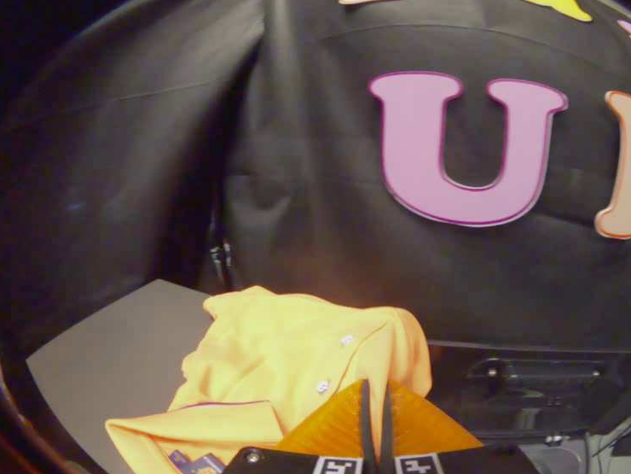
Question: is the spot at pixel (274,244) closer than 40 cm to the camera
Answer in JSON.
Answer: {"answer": false}

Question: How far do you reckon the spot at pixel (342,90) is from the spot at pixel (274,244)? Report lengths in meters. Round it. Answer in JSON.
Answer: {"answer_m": 0.33}

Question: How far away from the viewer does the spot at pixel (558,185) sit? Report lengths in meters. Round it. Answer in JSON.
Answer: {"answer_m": 0.28}

